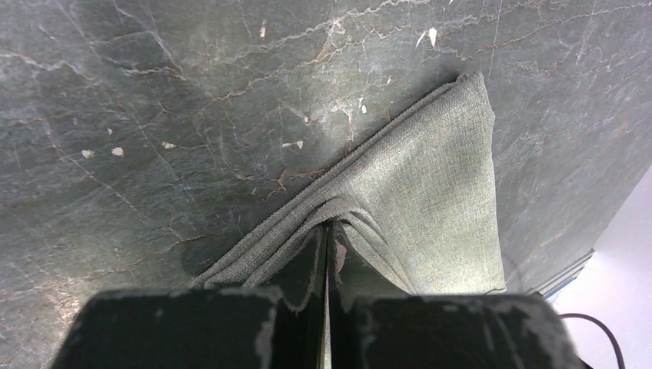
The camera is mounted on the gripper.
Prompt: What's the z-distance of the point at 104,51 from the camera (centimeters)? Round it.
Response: Roughly 8 centimeters.

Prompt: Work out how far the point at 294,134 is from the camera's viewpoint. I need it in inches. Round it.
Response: Roughly 5 inches.

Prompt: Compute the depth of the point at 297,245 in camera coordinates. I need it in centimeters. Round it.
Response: Roughly 15 centimeters.

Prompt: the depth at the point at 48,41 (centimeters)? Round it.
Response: Roughly 8 centimeters.

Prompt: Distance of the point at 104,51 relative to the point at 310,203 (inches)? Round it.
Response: Roughly 3 inches.

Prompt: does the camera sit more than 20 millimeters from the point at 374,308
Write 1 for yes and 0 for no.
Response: 1

